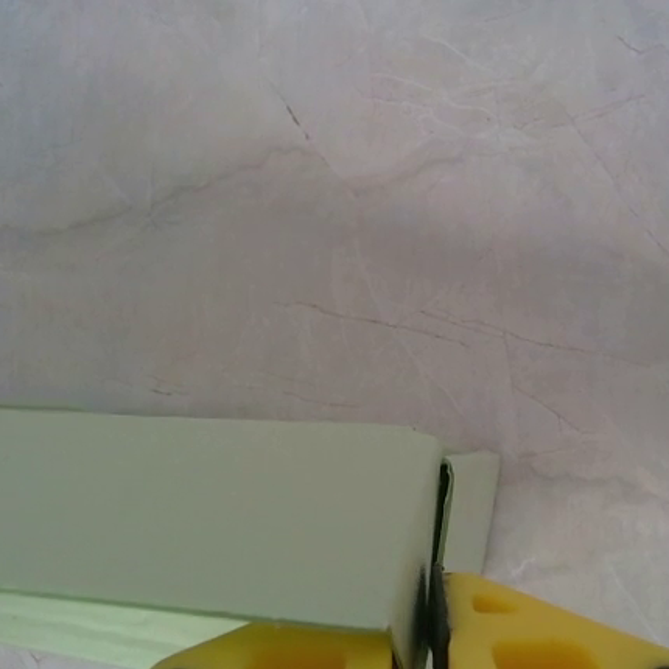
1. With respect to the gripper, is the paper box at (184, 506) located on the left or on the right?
left
